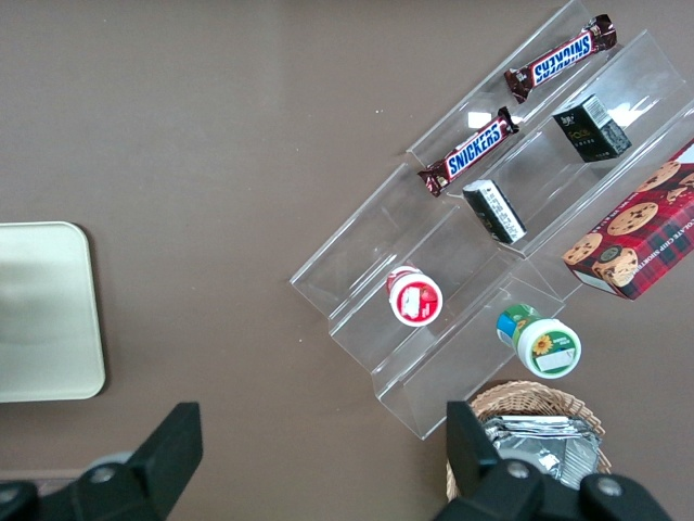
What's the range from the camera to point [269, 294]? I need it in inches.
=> 23.7
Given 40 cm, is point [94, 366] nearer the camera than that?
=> no
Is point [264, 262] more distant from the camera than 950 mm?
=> no
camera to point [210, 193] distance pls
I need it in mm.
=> 581
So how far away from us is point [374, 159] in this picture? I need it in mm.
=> 581
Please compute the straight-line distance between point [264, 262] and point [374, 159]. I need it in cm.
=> 20.7
